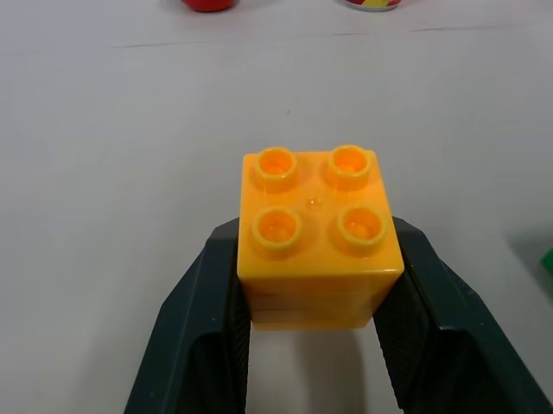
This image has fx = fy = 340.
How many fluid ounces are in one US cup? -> There are 8 US fluid ounces in one US cup.
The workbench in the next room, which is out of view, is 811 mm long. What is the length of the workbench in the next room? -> The workbench in the next room is 811 mm long.
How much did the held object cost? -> Can't tell from the photo
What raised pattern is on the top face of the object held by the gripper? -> Four round, hollow studs
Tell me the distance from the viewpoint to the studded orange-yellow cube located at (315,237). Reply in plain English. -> Maybe 69 mm.
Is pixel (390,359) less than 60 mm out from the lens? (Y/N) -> N
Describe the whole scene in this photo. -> Two dark gripper fingers hold an orange-yellow toy block with studs on top, above a pale, whitish surface. Parts of a red object and a red-and-yellow one show at the top edge, and a bit of something green shows at the right edge.
